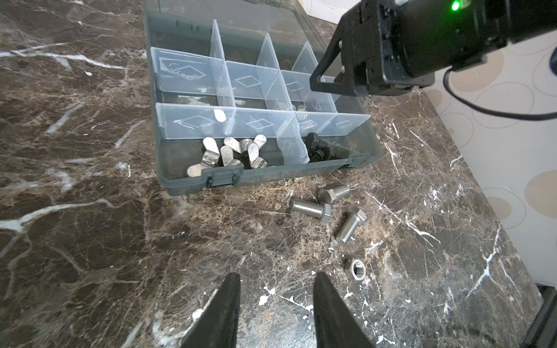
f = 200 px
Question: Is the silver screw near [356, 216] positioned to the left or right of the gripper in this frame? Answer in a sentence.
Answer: In the photo, the silver screw near [356, 216] is found to the right of the gripper.

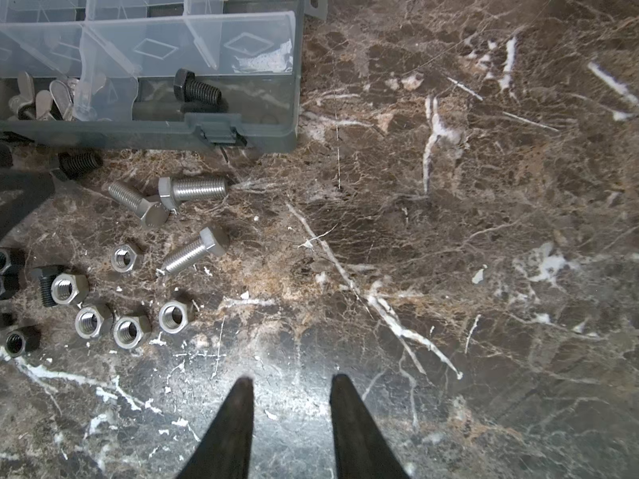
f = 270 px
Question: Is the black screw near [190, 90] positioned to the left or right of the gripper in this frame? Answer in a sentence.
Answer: In the photo, the black screw near [190, 90] is found to the left of the gripper.

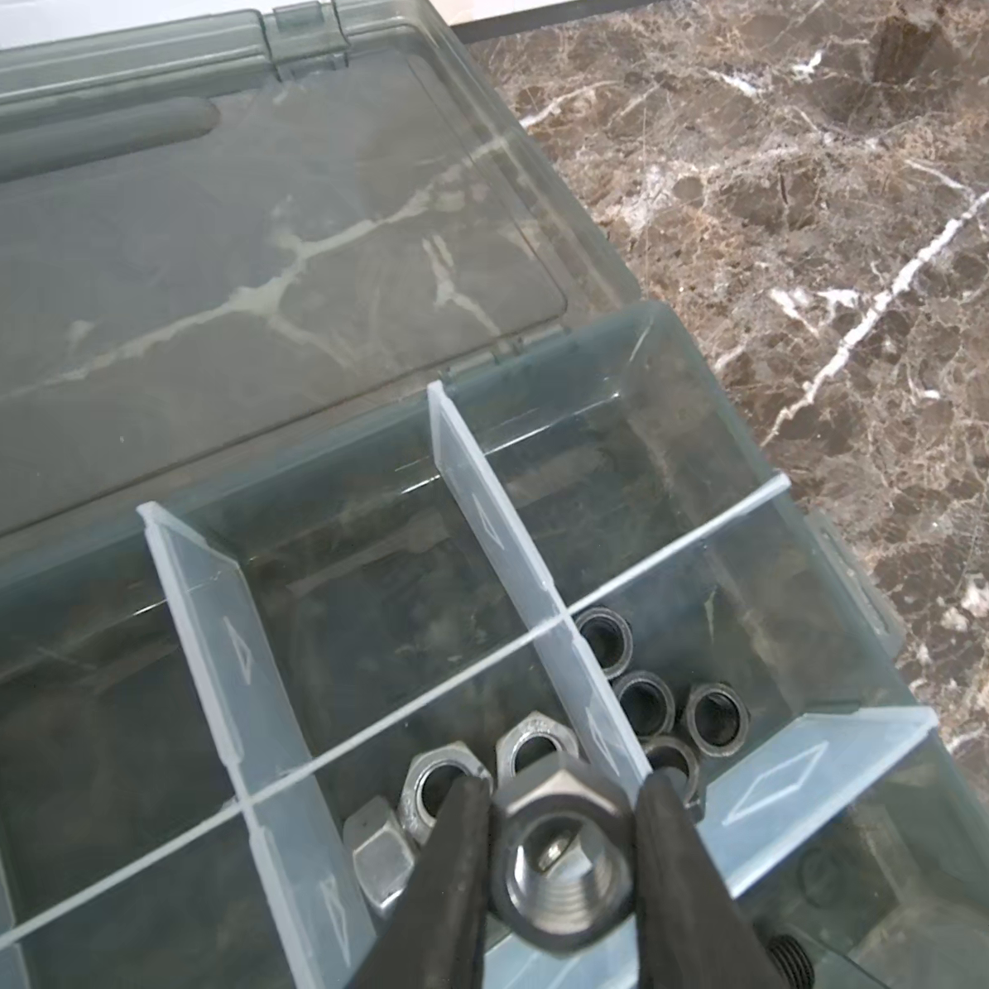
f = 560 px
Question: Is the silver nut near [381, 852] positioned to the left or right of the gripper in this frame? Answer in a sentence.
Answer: In the photo, the silver nut near [381, 852] is found to the left of the gripper.

